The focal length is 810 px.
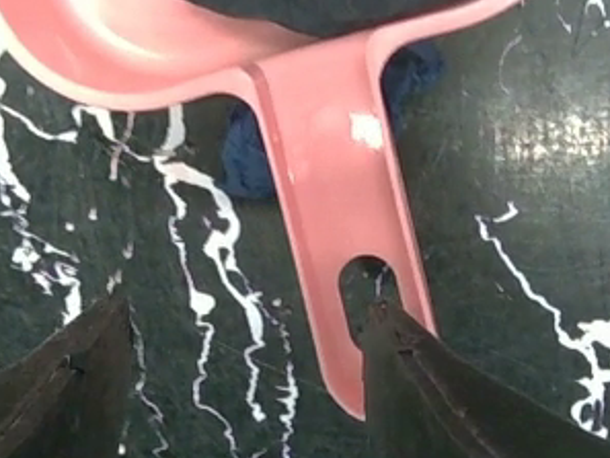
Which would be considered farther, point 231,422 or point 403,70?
point 231,422

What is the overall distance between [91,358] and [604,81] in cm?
14.0

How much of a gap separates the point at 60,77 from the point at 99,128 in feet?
0.124

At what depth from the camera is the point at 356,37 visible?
172 millimetres

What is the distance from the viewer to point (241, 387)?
0.237 m

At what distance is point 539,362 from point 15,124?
0.515 feet

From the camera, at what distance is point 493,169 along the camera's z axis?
0.205 m

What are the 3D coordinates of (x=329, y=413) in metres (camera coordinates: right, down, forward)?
(0.007, 0.054, 0.236)

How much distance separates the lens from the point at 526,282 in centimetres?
21.5

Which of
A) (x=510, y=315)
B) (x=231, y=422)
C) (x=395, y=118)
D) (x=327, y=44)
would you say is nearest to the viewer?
(x=327, y=44)

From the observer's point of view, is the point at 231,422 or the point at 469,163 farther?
the point at 231,422

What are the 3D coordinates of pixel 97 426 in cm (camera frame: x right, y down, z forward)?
(-3.2, 3.0, 12.2)

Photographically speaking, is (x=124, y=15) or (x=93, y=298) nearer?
(x=124, y=15)

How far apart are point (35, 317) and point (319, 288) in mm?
102

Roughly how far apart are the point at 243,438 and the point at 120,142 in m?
0.096

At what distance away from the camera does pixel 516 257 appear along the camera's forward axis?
21.3 centimetres

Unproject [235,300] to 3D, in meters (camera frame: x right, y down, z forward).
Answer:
(-0.020, 0.020, 0.227)

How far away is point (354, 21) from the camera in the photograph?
17.4 centimetres

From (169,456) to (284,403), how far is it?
0.043m

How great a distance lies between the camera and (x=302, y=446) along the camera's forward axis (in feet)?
0.792

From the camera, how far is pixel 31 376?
0.101 meters

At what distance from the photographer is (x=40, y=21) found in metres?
0.187

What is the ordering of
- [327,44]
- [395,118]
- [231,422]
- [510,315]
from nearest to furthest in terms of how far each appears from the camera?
[327,44]
[395,118]
[510,315]
[231,422]
